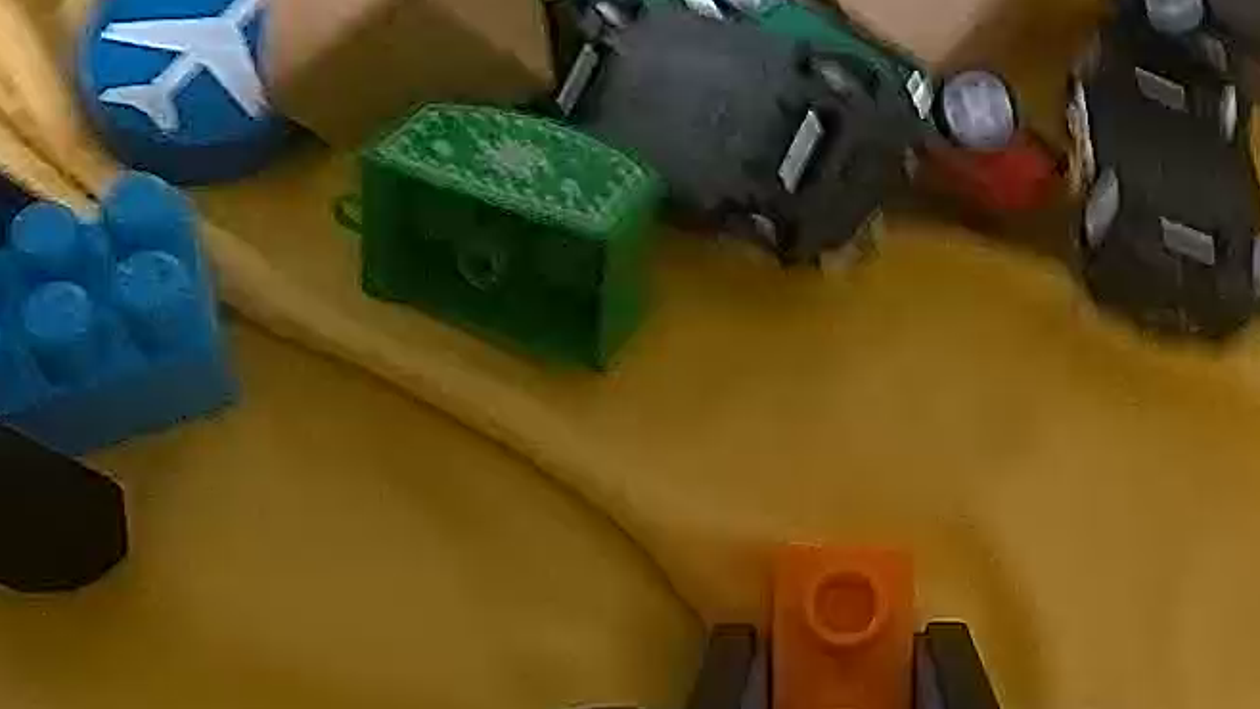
Prompt: Can you estimate how wide the green block @ (506, 225) actually is? Use centimeters. Number only.
Response: 3.7

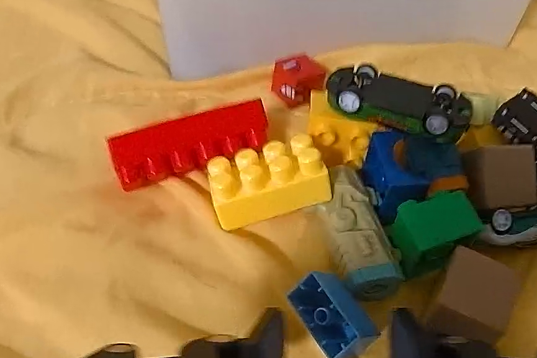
Prompt: Can you estimate how wide the blue block @ (338, 323) actually is? Use centimeters. Number only.
Response: 2.0

